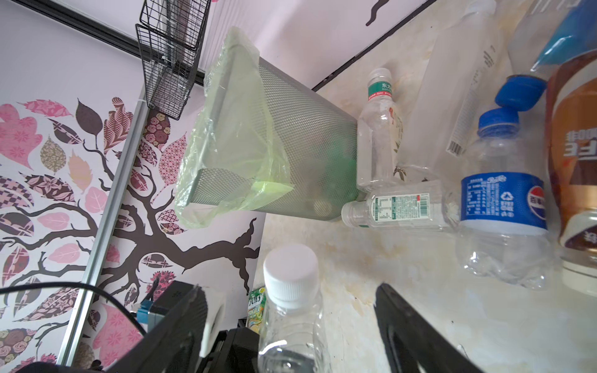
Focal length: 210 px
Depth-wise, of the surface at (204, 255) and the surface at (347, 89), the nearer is the surface at (347, 89).
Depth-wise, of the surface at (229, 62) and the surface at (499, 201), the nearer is the surface at (499, 201).
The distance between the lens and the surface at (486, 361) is 20.3 centimeters.
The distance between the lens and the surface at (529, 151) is 18.8 centimeters.
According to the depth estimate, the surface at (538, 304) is 18.5 centimeters from the camera.
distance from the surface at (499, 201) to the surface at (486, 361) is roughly 14.9 centimeters
